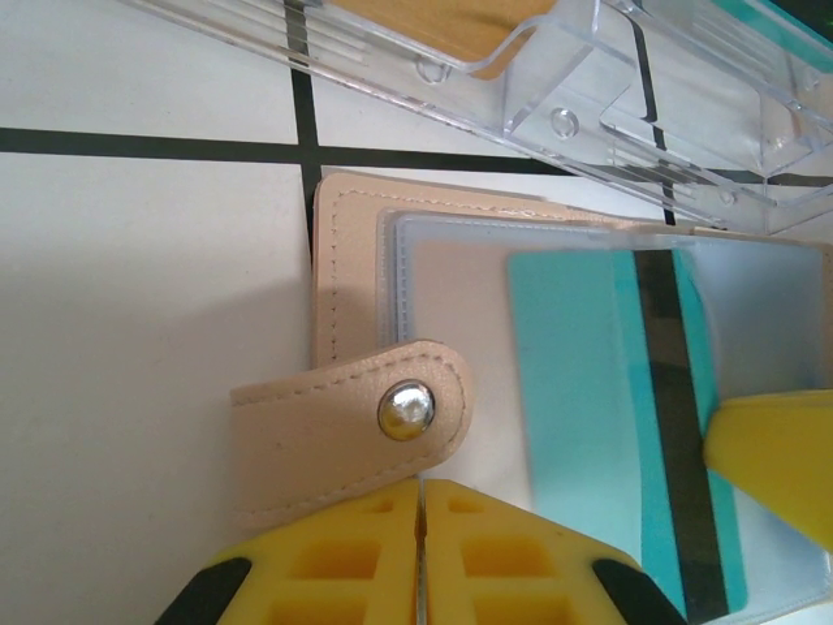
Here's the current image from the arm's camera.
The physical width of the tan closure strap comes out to 0.02 m.
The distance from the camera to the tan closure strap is 0.08 m.
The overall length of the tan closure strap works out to 0.04 m.
